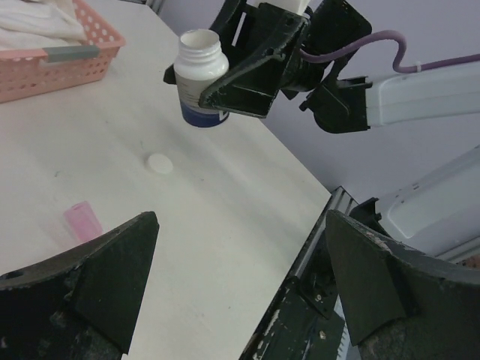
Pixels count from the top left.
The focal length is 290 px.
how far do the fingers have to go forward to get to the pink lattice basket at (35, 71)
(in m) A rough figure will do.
0.25 m ahead.
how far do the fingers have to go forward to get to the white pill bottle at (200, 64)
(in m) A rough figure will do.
0.15 m ahead.
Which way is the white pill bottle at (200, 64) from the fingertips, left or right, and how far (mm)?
Something like 34 mm to the left.
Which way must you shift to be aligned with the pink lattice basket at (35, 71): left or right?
Left, as far as I can tell.
